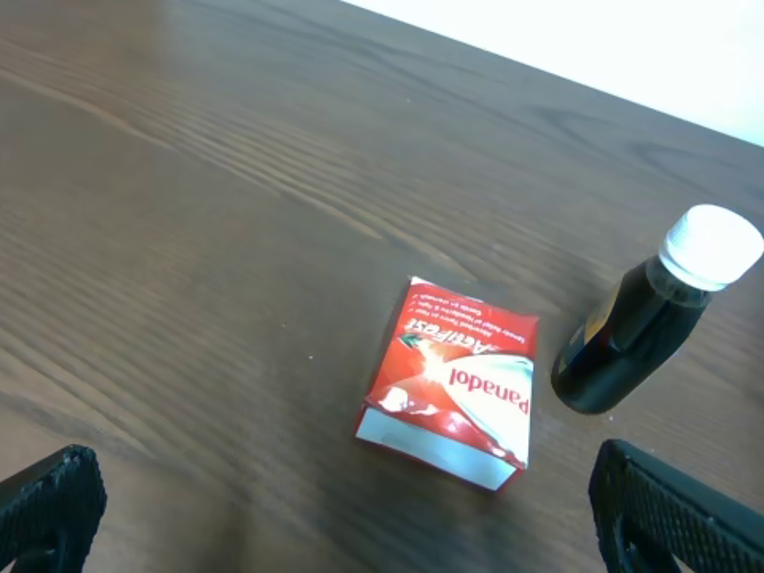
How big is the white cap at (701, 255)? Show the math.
Real size ≈ 3.4 cm
Edge pixels: (679, 278), (740, 217)
Size in pixels = sqrt((740 - 679)^2 + (278 - 217)^2) = 86 px
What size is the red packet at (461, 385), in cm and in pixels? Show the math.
Real size ≈ 8.2 cm
Edge pixels: (435, 465), (488, 305)
Size in pixels = sqrt((488 - 435)^2 + (465 - 305)^2) = 169 px
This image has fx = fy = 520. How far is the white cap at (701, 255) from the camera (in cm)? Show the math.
Depth = focal length * real size / size in pixels = 520 * 3.4 / 86 = 20.6 cm
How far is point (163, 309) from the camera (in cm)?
27.1
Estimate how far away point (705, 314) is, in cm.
33.1
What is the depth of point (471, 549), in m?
0.214
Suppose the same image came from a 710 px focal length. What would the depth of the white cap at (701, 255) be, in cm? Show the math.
Depth = focal length * real size / size in pixels = 710 * 3.4 / 86 = 28.1 cm
